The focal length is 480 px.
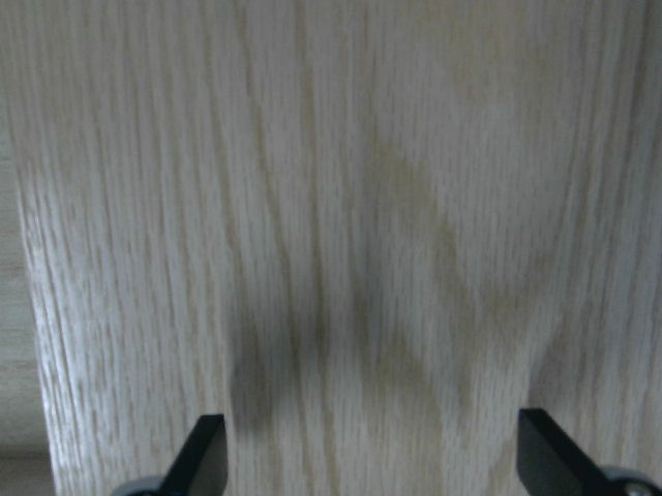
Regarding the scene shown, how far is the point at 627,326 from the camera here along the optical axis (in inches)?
6.49

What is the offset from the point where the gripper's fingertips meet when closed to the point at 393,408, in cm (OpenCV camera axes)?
(0.9, -0.2, 0.9)

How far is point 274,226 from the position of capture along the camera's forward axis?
158 millimetres

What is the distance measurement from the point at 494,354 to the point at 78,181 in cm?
15.1

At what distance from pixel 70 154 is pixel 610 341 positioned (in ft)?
0.626

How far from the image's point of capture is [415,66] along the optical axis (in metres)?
0.150

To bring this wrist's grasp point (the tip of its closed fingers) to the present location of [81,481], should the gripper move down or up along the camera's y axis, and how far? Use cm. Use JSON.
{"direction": "down", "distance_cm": 2.7}

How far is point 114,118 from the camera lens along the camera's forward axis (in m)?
0.152

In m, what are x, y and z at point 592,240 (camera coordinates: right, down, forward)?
(0.087, -0.003, 0.160)

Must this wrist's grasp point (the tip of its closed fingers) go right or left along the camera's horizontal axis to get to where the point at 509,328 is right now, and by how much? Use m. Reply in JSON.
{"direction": "right", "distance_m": 0.048}

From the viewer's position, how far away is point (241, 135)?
0.154 meters

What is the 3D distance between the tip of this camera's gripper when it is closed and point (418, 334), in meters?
0.034

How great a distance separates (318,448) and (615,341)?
0.111m

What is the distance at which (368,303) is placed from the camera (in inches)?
6.42

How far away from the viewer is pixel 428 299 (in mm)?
163

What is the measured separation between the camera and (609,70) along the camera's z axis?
15.1 centimetres

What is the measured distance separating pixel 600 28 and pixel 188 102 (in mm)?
131

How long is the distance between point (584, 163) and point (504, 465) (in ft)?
0.359

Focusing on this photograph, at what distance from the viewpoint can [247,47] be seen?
5.86 inches

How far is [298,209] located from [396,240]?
0.112ft

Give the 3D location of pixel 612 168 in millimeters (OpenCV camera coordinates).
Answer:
(91, -26, 156)

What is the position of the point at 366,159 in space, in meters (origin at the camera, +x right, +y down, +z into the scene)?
(0.011, -0.029, 0.155)
